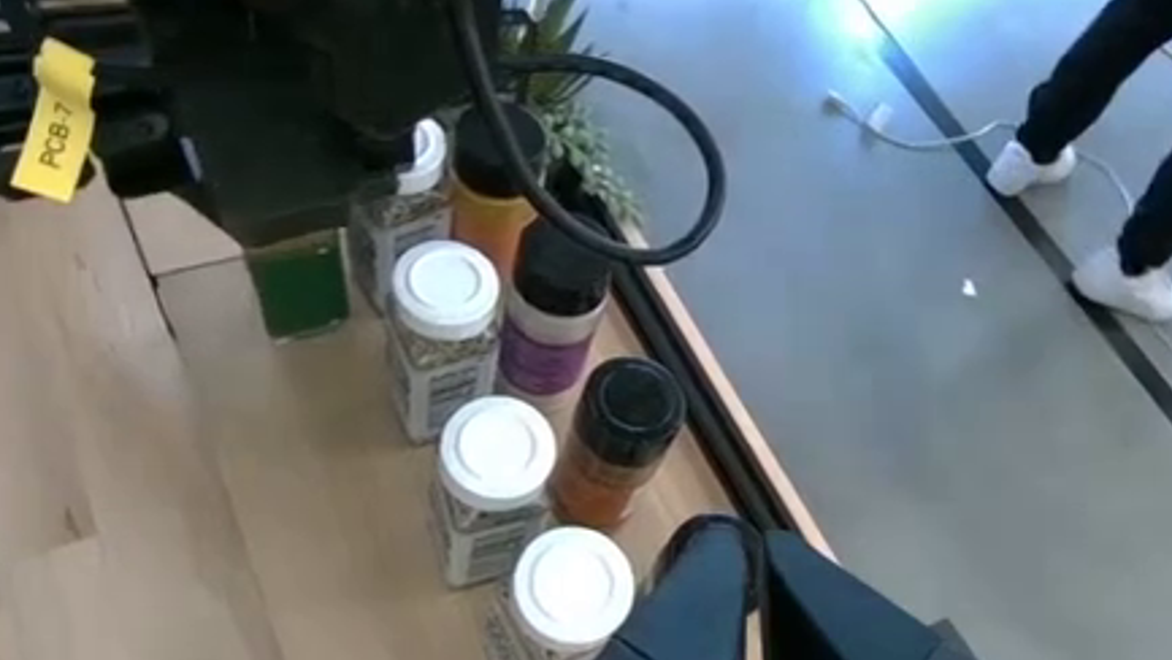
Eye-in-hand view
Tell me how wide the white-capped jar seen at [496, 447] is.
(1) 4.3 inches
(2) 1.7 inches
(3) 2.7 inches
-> 2
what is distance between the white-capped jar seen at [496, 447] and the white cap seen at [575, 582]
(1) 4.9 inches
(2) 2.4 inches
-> 2
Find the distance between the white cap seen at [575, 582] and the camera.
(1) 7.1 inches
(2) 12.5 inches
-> 2
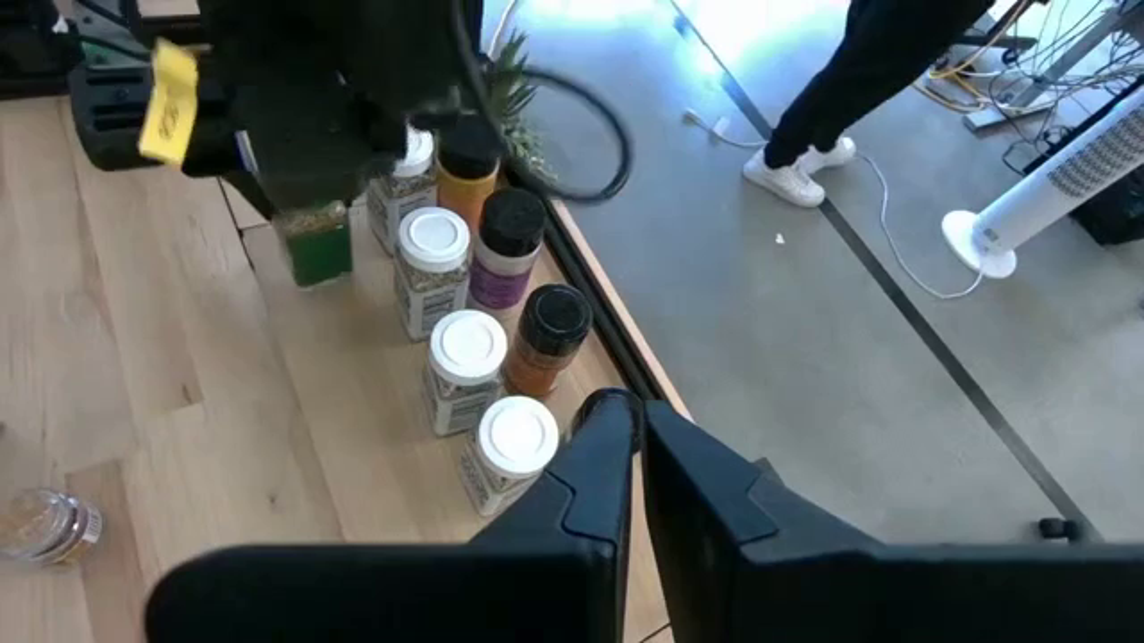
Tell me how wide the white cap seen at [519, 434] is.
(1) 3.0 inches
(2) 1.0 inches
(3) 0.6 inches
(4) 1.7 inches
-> 4
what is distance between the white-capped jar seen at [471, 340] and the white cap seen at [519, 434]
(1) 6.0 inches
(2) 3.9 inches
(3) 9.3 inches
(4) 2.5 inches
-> 4
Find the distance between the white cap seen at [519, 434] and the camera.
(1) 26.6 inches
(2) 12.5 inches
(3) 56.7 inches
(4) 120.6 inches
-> 2
